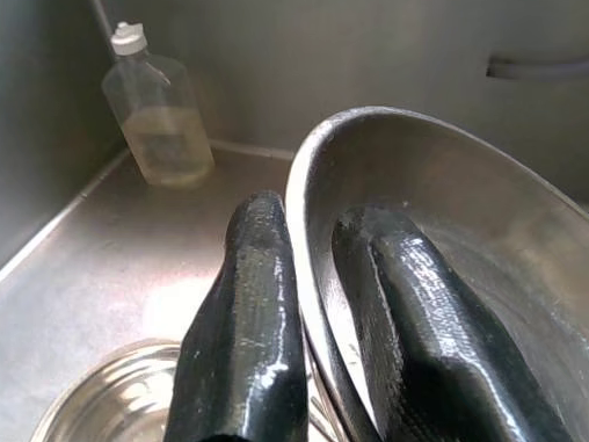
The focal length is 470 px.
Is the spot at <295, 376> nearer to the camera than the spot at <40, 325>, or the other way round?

In the depth comparison of the spot at <40, 325> and the spot at <295, 376>, the closer one is the spot at <295, 376>.

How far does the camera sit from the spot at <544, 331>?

From the viewpoint of this photo, the spot at <544, 331> is 19.3 centimeters away.

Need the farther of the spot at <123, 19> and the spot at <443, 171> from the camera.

Depth comparison of the spot at <123, 19> and the spot at <443, 171>: the farther is the spot at <123, 19>.

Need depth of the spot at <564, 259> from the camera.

The camera sees the spot at <564, 259> at a depth of 20.0 centimeters.

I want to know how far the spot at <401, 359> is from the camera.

The distance from the camera to the spot at <401, 359> is 6.3 centimeters.

